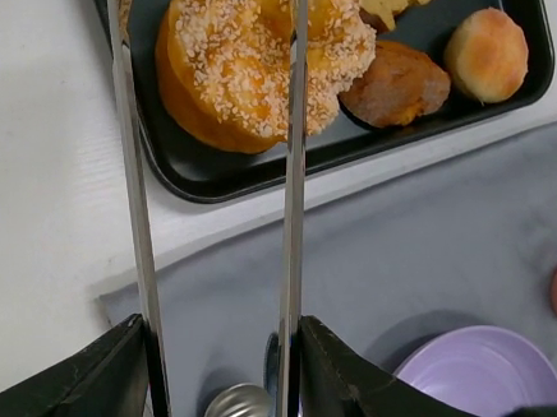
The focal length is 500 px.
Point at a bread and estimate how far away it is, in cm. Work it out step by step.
Position in the image: (487, 50)
Edge pixels: (457, 27), (519, 88)
Span in the image = sqrt((519 - 457)**2 + (88 - 27)**2) = 87 px
Real span ~ 6.6 cm
Distance from the camera = focal length * real span / span in the image = 500 * 6.6 / 87 = 37.9 cm
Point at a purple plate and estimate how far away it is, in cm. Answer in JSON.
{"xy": [484, 371], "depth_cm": 39.8}
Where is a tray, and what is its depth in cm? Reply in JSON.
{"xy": [201, 174], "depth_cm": 32.8}
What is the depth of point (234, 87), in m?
0.25
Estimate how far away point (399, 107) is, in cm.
35.8
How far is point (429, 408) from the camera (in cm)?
7.6
